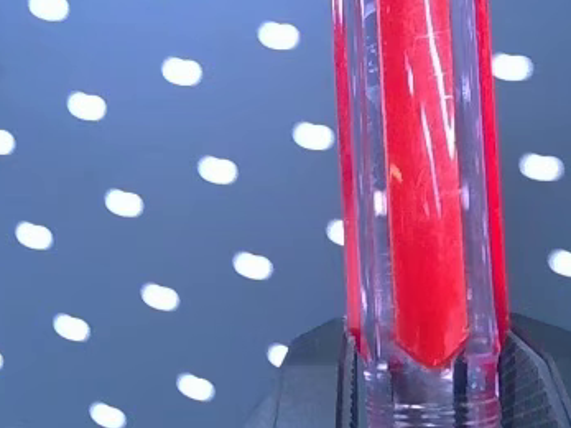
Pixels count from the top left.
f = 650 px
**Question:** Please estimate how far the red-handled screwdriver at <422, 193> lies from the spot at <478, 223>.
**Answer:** ~0.9cm

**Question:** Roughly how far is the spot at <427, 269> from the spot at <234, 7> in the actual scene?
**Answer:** ~10.5cm

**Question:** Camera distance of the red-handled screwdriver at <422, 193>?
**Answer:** ~8.9cm

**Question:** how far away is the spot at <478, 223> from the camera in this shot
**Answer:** ~8.9cm

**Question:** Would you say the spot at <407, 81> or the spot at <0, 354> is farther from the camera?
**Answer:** the spot at <0, 354>

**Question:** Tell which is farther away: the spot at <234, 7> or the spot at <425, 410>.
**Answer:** the spot at <234, 7>

